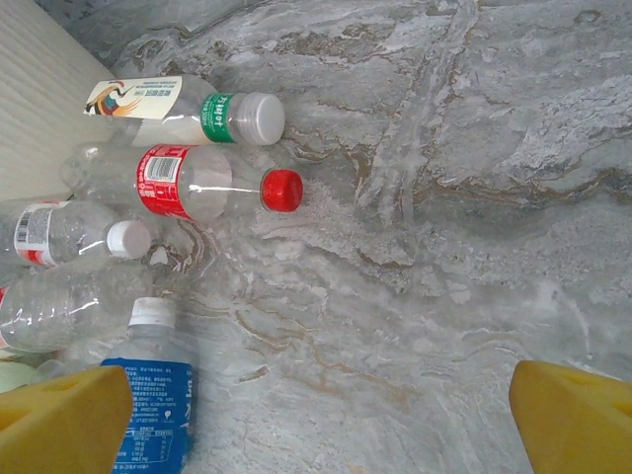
Is the width of the red-capped bottle above 1 inch? Return a boolean. Answer: True
Find the distance between the red-capped bottle and the camera. Tell me briefly. Answer: I'd estimate 11.0 inches.
